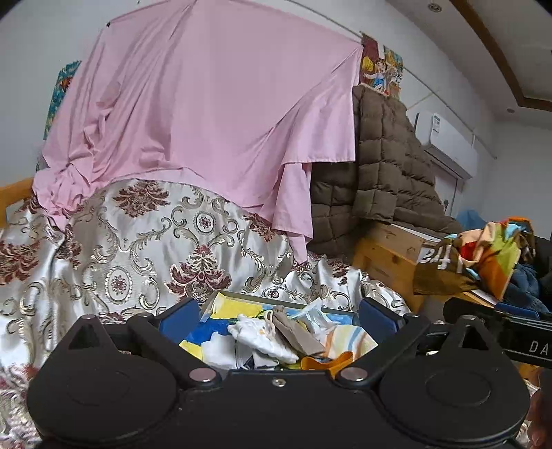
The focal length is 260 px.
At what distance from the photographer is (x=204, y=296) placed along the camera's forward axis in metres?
0.589

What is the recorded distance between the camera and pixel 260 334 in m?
0.403

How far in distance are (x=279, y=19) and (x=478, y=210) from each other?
2.483 m

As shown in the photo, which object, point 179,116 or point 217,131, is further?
point 217,131

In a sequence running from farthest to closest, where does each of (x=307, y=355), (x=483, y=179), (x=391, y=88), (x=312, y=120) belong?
(x=483, y=179)
(x=391, y=88)
(x=312, y=120)
(x=307, y=355)

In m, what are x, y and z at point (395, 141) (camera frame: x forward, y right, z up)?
(0.742, 0.381, 0.319)

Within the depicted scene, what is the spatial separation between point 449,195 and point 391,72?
1134 millimetres

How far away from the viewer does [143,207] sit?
1.991ft

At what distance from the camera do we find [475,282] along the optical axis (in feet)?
1.570

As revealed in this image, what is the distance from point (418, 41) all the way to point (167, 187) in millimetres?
1931

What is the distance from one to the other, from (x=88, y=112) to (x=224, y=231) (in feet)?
2.589

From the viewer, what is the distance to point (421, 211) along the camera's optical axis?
2.712ft

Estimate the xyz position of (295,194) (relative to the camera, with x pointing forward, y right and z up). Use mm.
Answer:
(829, 52, 144)

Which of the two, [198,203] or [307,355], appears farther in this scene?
[198,203]

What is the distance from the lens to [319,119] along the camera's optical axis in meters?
0.843

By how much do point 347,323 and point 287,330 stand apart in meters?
0.213

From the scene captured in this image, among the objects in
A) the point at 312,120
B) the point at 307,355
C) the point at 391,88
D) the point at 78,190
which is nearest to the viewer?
the point at 307,355

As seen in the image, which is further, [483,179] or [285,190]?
[483,179]

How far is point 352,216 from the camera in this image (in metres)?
0.812

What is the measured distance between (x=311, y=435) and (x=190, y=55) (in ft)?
3.805

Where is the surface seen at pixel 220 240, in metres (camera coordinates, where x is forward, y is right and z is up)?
(0.653, -0.149, -0.006)

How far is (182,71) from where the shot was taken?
0.826 m

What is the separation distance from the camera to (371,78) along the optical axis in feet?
3.842
